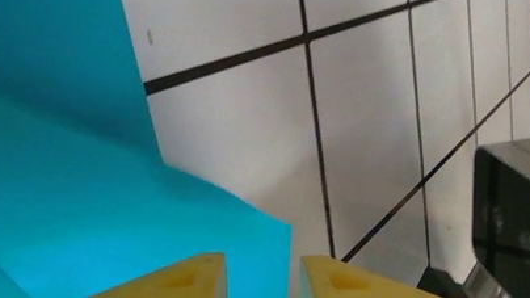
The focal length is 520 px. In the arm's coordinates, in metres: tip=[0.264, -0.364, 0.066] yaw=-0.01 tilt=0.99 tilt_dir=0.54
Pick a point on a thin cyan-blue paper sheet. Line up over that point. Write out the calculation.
Thin cyan-blue paper sheet: at (50, 176)
Going straight down, the gripper lands at: (99, 234)
Error right in the picture ≈ -0.011 m
Error up in the picture ≈ 0.015 m
Picture right, in the arm's axes = (cos(yaw), sin(yaw)) = (cos(-0.01), sin(-0.01)) = (1.000, -0.010)
Picture up, in the arm's axes = (-sin(yaw), cos(yaw)) = (0.010, 1.000)
Move = error right × picture right + error up × picture up = -0.011 × (1.000, -0.010) + 0.015 × (0.010, 1.000) = (-0.011, 0.015) m
New position = tip + move = (0.264, -0.364) + (-0.011, 0.015) = (0.253, -0.349) m
Length of the move = √((-0.011)² + 0.015²) = 0.019 m
Lined up before moving (within 0.02 m)? 0.019 < 0.02, so yes
